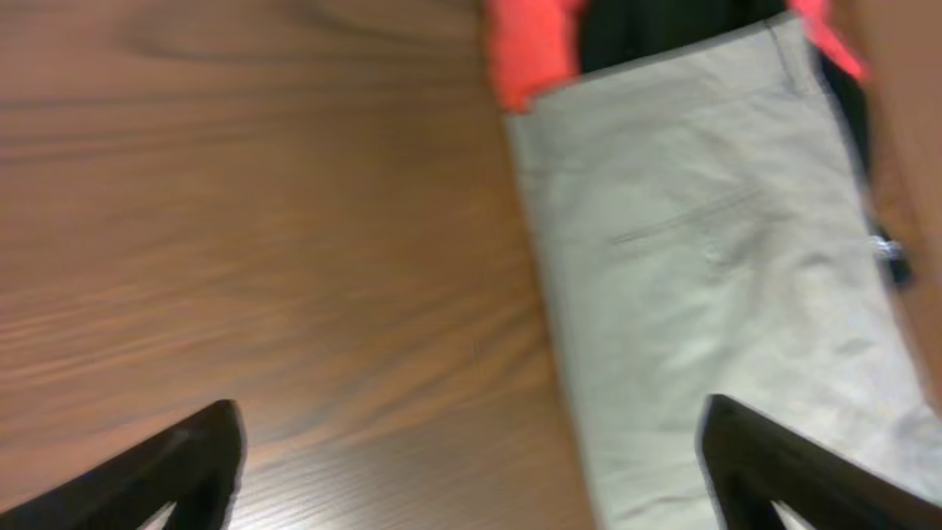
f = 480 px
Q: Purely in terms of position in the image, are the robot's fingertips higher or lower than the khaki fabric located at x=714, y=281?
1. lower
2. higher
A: 1
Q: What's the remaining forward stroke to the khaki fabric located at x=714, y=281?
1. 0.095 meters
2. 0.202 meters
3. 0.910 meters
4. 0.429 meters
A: 2
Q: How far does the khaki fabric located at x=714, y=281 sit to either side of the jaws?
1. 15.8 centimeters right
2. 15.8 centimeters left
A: 1
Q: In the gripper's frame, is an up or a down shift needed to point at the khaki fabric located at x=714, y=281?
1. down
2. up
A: 1
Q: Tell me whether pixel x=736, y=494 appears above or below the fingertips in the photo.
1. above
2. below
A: 2
